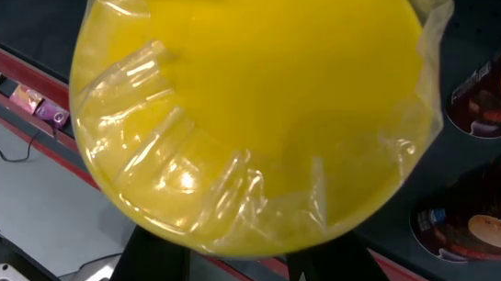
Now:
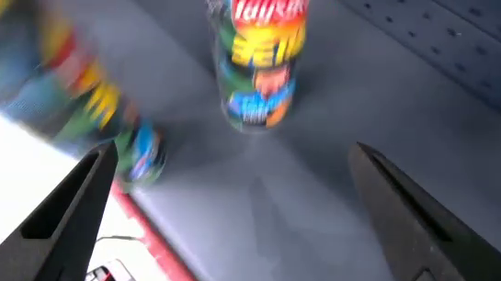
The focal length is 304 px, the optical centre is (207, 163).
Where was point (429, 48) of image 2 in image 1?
out of view
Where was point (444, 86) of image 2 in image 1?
out of view
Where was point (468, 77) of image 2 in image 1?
out of view
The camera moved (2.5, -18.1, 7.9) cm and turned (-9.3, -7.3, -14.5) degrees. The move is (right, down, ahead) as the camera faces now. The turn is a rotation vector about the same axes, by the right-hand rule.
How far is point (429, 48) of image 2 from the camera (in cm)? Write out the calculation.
Match in image 1: out of view, so can't triangulate
Estimated depth ≈ 27.2 cm
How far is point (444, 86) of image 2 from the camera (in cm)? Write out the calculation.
Match in image 1: out of view, so can't triangulate
Estimated depth ≈ 27.4 cm
